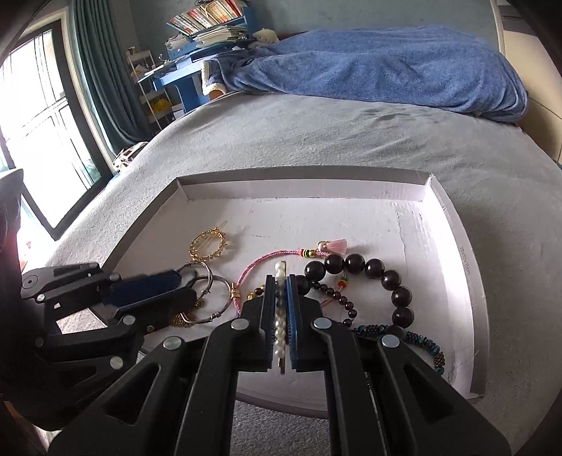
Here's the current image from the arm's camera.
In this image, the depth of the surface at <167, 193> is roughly 0.234 m.
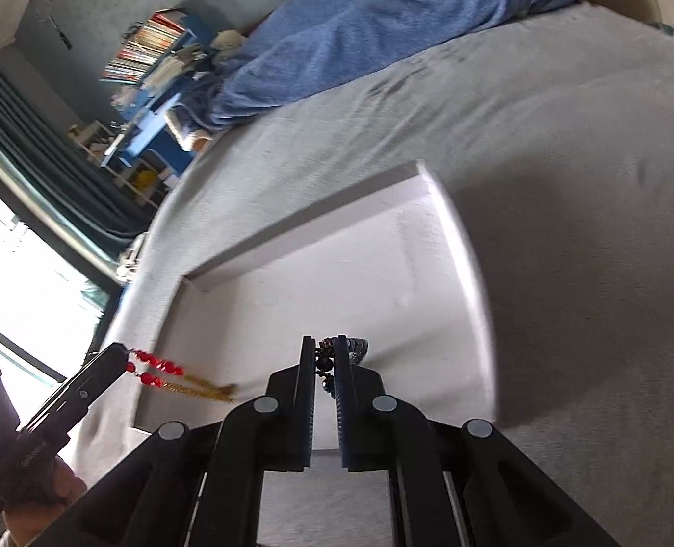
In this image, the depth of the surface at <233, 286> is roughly 0.313 m.
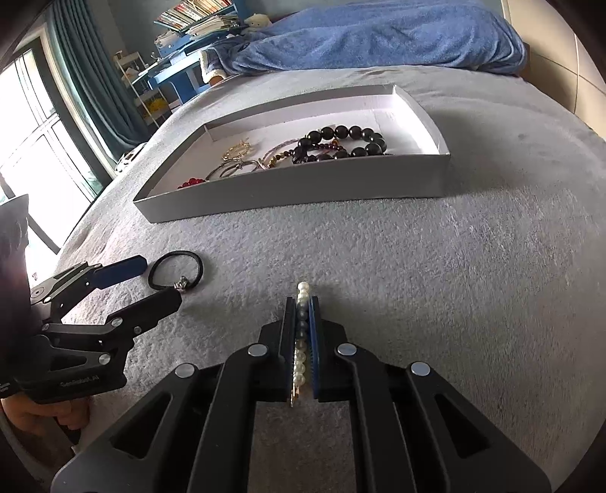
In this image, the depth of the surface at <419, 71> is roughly 0.434 m.
